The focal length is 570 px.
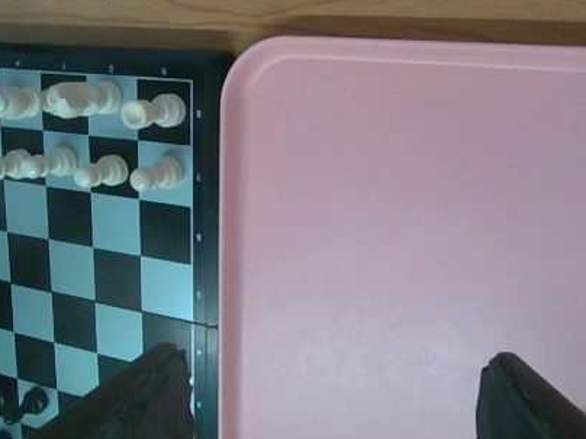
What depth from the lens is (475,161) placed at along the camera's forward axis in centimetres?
24.8

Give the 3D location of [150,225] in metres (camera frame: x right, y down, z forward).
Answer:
(-0.075, 0.003, 0.308)

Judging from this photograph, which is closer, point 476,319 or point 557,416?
point 557,416

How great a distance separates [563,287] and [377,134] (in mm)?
108

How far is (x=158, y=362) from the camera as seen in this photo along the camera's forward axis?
0.082 meters

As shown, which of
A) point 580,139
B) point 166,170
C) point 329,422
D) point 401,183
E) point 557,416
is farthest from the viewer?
point 329,422

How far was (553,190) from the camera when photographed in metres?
0.238

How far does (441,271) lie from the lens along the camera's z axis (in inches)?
10.47

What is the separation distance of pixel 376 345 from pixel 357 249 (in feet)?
0.164

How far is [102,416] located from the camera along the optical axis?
0.221ft

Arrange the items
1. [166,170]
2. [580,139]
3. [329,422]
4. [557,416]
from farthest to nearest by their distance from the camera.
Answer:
1. [329,422]
2. [166,170]
3. [580,139]
4. [557,416]

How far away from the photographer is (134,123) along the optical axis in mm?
261

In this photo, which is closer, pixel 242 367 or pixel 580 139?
pixel 580 139

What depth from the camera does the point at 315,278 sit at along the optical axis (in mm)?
292

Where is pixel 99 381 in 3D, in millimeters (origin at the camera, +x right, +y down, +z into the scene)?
(-114, 95, 349)

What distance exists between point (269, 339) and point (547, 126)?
0.582 ft

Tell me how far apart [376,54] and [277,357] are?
16.7 cm

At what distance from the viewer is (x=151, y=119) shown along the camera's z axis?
0.263 metres

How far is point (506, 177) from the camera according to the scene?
0.244 metres

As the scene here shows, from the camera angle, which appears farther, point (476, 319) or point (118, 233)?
point (118, 233)

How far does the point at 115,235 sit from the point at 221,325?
7.6cm

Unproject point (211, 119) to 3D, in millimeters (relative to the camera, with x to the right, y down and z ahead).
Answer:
(-40, -49, 280)

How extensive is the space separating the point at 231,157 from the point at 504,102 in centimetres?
13.3
